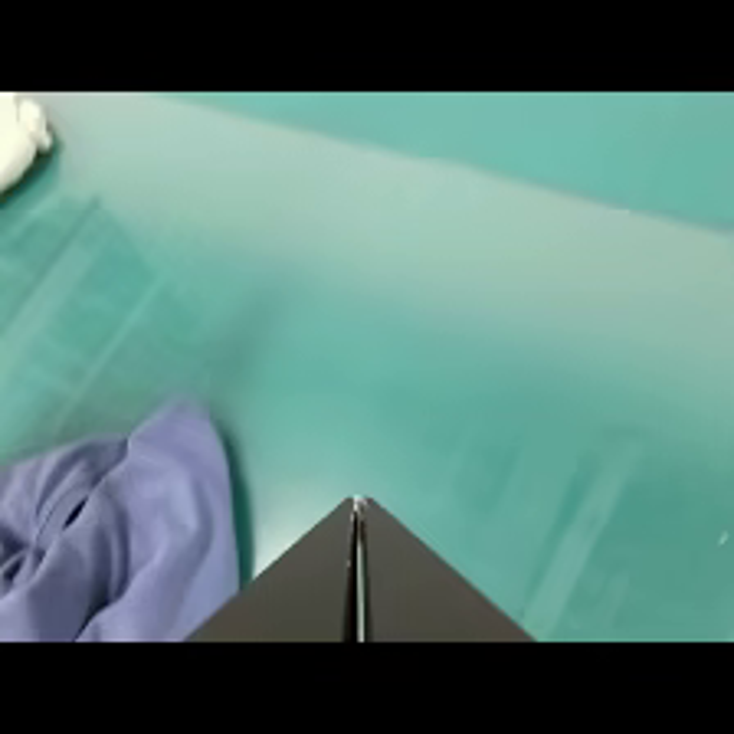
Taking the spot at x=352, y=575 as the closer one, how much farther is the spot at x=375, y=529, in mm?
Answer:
22 mm
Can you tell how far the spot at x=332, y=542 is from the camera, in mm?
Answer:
140 mm
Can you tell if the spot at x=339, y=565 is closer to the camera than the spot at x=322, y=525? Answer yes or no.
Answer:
yes
